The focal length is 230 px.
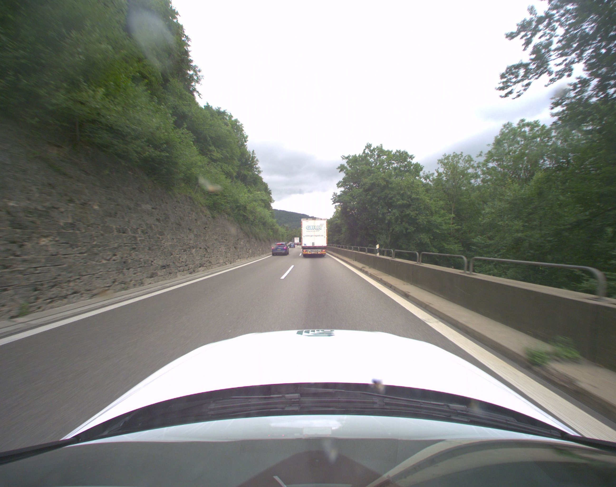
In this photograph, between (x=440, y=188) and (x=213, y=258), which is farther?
(x=440, y=188)

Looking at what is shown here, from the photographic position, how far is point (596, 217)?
389 inches

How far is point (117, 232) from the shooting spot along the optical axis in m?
7.63

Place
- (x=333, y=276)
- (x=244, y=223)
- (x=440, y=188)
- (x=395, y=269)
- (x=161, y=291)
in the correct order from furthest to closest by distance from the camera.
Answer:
(x=440, y=188), (x=244, y=223), (x=333, y=276), (x=395, y=269), (x=161, y=291)

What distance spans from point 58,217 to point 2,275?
1851 millimetres

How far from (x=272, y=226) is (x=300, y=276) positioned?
108 feet

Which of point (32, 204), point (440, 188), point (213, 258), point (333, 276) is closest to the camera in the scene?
point (32, 204)

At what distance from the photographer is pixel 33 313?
4.89m

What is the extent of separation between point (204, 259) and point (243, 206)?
11722mm

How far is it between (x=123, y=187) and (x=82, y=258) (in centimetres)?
323

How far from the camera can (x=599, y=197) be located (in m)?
9.71

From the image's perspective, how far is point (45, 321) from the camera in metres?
4.66

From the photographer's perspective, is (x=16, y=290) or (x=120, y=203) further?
(x=120, y=203)

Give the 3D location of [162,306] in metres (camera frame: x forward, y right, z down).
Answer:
(5.71, -3.71, 1.57)

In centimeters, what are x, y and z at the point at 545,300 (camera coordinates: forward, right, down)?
(327, 331, 82)

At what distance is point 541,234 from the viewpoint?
36.1ft

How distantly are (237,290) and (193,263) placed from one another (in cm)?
564

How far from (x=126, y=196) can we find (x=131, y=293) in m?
3.65

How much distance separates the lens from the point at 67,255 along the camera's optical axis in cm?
589

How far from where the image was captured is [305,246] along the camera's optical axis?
22218 mm

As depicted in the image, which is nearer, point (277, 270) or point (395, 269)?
point (395, 269)

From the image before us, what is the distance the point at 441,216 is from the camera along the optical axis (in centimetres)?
2836

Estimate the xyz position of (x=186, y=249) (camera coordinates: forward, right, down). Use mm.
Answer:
(11464, -6250, 344)
